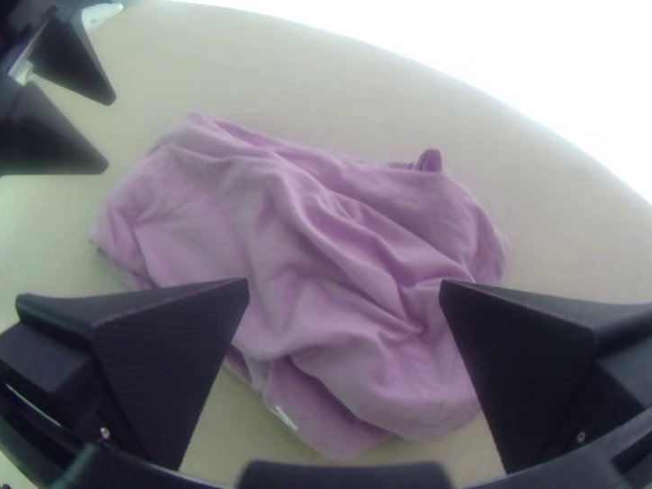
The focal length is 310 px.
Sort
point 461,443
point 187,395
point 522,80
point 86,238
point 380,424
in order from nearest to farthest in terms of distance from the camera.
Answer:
point 187,395 < point 380,424 < point 461,443 < point 86,238 < point 522,80

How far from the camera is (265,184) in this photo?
178 millimetres

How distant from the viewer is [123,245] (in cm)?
19.8

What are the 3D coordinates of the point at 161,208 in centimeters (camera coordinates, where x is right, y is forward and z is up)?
(-12.0, 20.4, 2.3)

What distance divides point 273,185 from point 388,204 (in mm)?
69

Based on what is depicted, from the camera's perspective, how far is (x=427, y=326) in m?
0.143

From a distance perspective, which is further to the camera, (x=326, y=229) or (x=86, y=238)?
(x=86, y=238)

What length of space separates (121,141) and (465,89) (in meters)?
0.379

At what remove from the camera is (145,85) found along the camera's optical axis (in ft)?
0.993

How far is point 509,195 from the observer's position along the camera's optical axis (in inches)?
9.09

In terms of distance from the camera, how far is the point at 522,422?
56 millimetres

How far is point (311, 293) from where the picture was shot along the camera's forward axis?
152 millimetres

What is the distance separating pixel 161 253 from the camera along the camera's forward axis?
185mm

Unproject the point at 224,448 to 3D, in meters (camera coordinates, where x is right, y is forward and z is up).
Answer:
(-0.067, 0.161, -0.133)

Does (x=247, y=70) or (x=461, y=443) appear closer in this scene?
(x=461, y=443)

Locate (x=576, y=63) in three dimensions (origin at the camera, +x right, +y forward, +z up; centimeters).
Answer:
(40.0, 31.1, 27.7)

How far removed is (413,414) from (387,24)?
0.473 meters

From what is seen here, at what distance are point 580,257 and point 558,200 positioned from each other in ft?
0.193

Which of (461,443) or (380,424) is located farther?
(461,443)

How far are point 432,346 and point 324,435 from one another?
2.78 inches

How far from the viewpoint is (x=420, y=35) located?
1.190ft

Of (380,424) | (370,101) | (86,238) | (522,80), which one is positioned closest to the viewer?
(380,424)

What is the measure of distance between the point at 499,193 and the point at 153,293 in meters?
0.256
